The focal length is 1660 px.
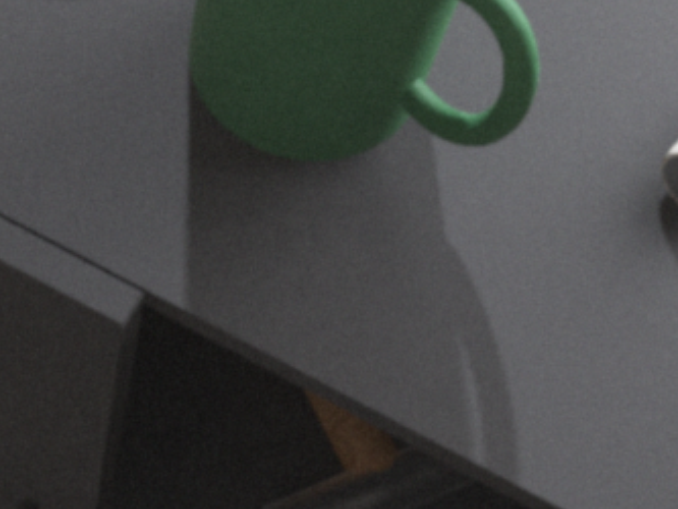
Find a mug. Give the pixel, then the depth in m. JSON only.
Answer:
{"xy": [341, 17], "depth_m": 0.470}

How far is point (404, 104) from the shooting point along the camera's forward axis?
524mm

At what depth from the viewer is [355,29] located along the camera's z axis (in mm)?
476

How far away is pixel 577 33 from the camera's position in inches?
22.87

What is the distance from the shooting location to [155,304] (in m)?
0.513

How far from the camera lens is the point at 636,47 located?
58.2cm

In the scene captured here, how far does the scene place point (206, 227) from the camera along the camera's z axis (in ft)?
1.709

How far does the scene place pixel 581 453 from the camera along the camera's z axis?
0.508 m

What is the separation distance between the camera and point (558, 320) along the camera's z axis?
528mm
